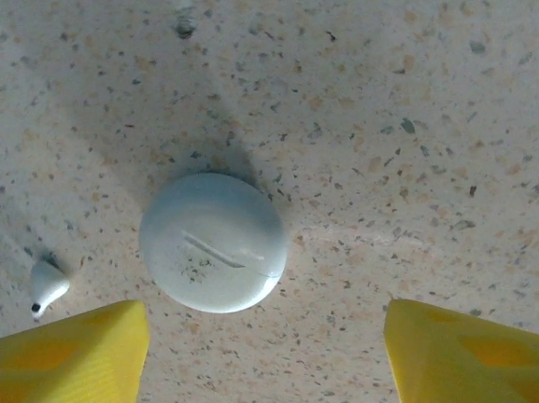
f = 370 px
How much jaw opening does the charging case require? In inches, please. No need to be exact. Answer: Around 2 inches
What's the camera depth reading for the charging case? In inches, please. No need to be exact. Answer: Around 4 inches
